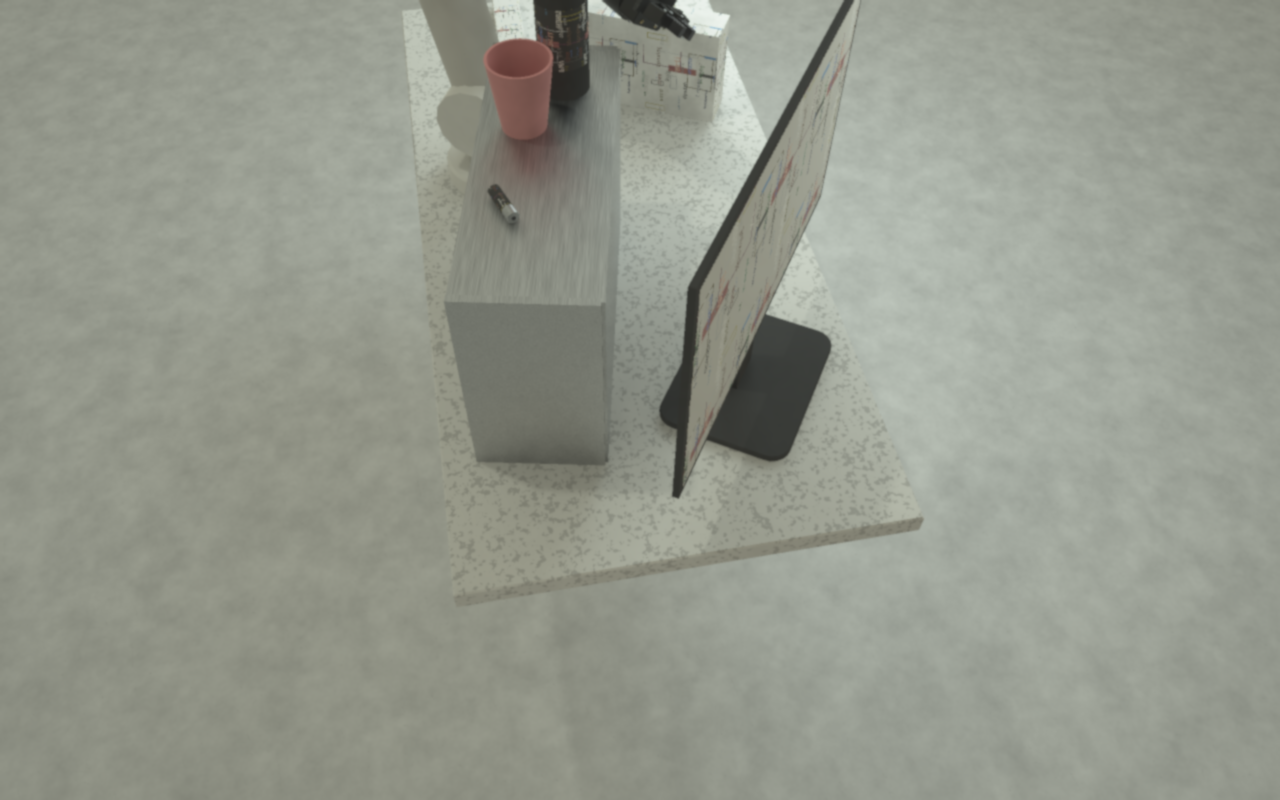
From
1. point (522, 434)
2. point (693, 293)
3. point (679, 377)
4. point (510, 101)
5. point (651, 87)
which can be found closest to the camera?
point (693, 293)

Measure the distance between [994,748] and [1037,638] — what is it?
22.2cm

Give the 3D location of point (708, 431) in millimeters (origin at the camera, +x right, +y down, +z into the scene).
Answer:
(75, 34, 1105)

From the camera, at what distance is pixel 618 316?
1357mm

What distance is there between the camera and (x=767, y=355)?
130.7 cm

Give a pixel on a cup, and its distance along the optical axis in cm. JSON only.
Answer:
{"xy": [520, 93], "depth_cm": 108.1}

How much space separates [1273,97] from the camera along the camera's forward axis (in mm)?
2696

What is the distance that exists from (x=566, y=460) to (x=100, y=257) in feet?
5.25

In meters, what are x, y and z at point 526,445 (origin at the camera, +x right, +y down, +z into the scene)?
(-0.132, 0.053, 1.183)

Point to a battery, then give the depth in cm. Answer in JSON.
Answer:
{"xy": [503, 203], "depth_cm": 105.5}

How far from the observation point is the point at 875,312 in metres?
2.21

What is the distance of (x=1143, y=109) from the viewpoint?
265.7 centimetres

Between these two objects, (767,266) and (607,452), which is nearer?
(767,266)

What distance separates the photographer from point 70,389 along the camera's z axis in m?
2.05

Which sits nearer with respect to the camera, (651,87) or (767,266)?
(767,266)

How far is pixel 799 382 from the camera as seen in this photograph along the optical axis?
4.201 ft

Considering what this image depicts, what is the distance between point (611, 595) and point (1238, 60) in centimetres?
235.6

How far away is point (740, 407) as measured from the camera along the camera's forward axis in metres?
1.25

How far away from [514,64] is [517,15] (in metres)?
0.65
